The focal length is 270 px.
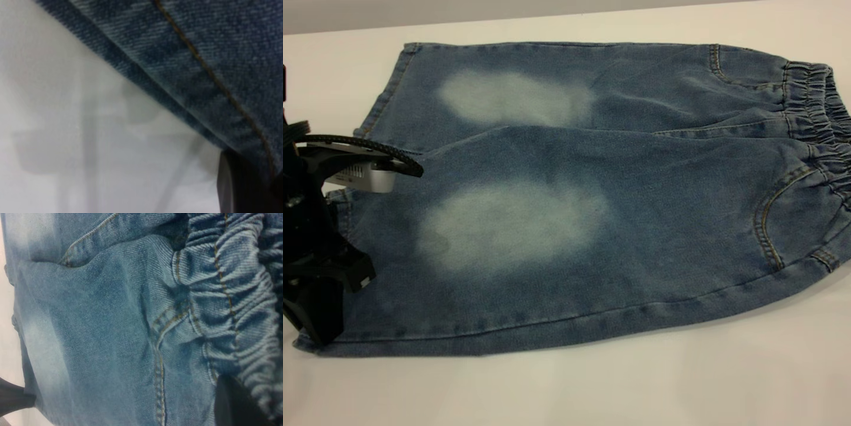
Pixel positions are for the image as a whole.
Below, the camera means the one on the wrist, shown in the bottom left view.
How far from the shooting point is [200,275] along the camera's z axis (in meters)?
0.117

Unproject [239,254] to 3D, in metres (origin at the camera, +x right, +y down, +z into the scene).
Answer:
(0.038, -0.026, 0.104)

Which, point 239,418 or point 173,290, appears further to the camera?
point 173,290

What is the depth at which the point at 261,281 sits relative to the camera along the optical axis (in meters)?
0.104

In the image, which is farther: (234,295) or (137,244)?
(137,244)

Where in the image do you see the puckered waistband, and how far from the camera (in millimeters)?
(238,301), 110 millimeters

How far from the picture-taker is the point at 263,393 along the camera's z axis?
101mm

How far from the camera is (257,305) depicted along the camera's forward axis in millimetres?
106

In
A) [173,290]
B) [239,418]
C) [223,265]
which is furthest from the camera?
[173,290]

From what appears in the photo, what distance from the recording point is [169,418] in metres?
0.175

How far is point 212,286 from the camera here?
115 mm

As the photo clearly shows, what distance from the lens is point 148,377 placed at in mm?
193

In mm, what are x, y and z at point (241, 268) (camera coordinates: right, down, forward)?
(39, -21, 105)

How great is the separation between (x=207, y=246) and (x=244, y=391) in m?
0.060

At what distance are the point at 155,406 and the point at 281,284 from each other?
0.118 meters

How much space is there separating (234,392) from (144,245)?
0.085 metres

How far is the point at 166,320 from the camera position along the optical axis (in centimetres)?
13.7

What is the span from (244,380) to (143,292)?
0.070 m
